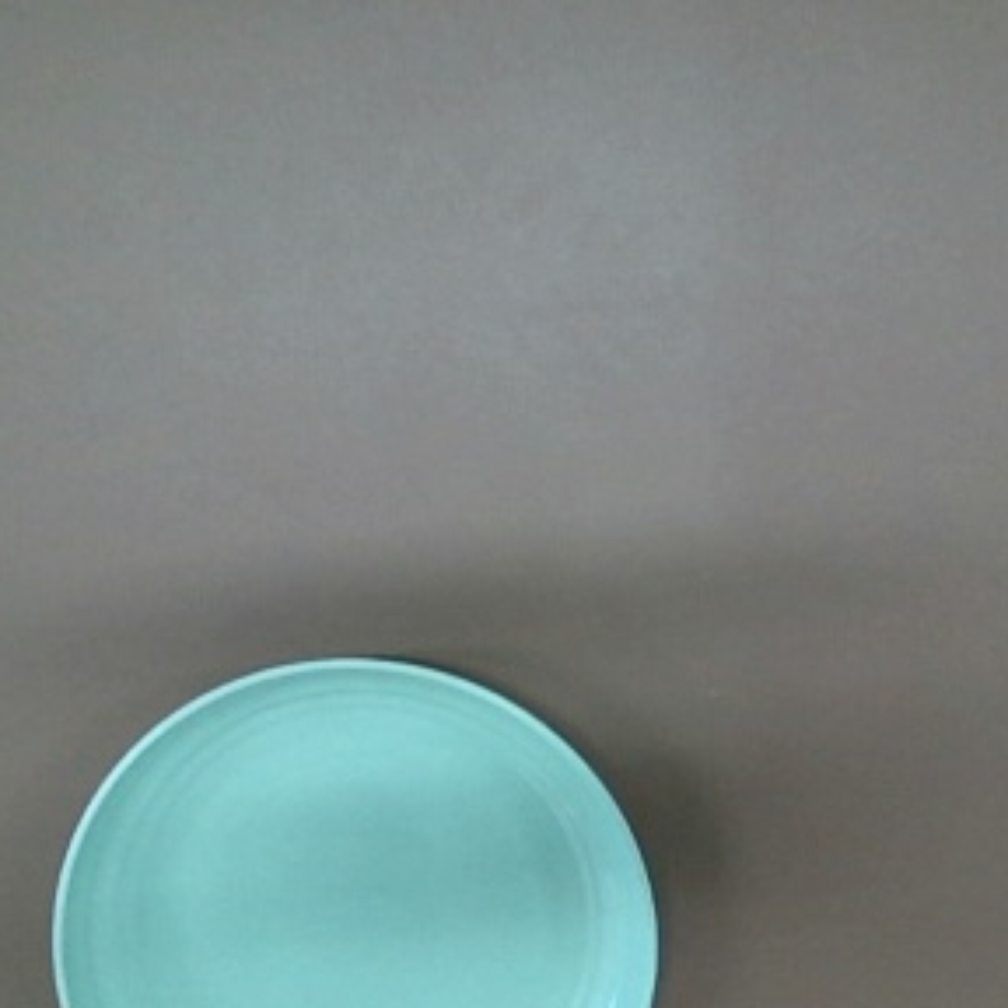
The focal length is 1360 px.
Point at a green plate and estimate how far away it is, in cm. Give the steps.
Pixel: (355, 911)
Edges: (54, 943), (656, 943)
Apparent size = 656 - 54 = 602 px
Actual size ~ 19.9 cm
Depth = focal length * actual size / apparent size = 1360 * 19.9 / 602 = 45.0 cm
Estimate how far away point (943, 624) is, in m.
0.464
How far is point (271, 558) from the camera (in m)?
0.454
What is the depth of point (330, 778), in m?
0.460
